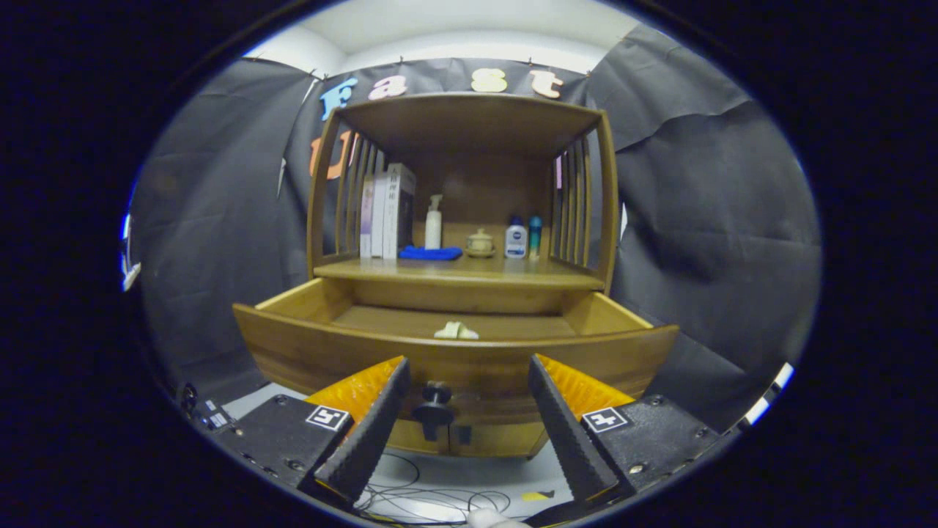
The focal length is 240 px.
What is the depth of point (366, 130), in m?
0.435
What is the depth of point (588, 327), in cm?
36.7
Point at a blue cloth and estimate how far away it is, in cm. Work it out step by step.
Position in the image: (448, 254)
Endpoints: (401, 252), (461, 254)
Size in pixels = sqrt((461 - 401)**2 + (254 - 252)**2) = 60 px
Actual size ~ 15.1 cm
Depth = focal length * actual size / size in pixels = 240 * 15.1 / 60 = 60.4 cm
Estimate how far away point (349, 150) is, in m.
0.421
